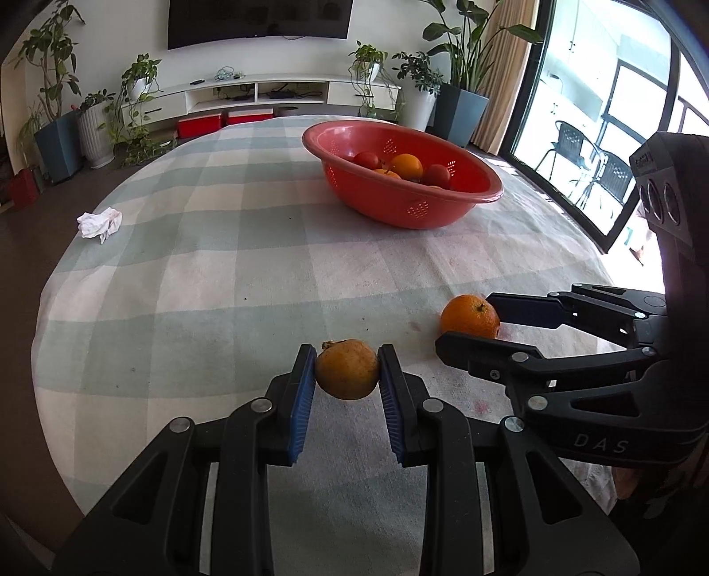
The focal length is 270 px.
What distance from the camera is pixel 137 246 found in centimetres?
17.6

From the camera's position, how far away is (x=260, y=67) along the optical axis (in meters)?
1.516

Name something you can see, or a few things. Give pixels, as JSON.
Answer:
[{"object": "red basin", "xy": [488, 186]}]

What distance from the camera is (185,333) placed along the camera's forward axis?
0.451ft

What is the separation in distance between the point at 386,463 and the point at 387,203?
6.71 inches

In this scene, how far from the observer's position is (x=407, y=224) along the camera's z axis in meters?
0.218

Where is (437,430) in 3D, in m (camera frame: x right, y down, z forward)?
(0.027, 0.043, 0.068)

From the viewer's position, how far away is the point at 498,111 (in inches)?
71.79

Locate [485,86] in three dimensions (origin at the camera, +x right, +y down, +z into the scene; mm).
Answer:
(1288, -1830, 1788)

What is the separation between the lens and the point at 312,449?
0.109 meters

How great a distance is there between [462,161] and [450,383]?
0.247 m

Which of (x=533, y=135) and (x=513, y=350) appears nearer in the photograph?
(x=513, y=350)

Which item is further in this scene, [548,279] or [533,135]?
[533,135]

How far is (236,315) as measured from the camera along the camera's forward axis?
15.2 centimetres

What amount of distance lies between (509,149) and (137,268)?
2935 mm

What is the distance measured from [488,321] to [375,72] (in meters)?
2.041

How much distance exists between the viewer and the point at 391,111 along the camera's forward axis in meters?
1.744

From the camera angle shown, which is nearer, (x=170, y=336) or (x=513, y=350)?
(x=513, y=350)
